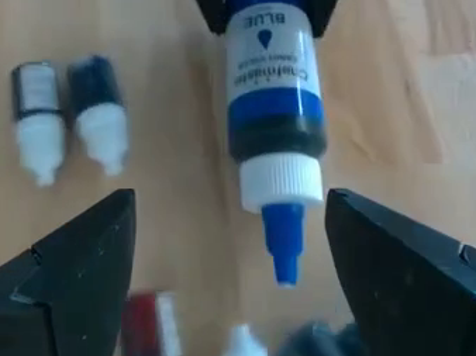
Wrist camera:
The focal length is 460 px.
<question>Hand placement for shoving the white cap seen at column 38, row 128 away from the gripper: left or right side of it, from the camera's view?
(1) right
(2) left</question>
<answer>(1)</answer>
<question>If the gripper's lateral error is its position minus the white cap seen at column 38, row 128's, with leftward positive in the camera view, is that error positive or negative?
(1) negative
(2) positive</question>
<answer>(1)</answer>
